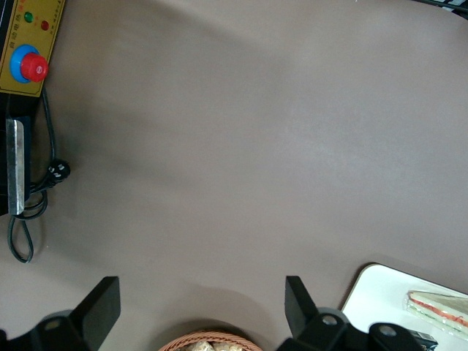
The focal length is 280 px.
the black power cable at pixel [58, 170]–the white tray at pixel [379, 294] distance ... 64.0cm
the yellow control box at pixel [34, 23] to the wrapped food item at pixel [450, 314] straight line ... 81.9cm
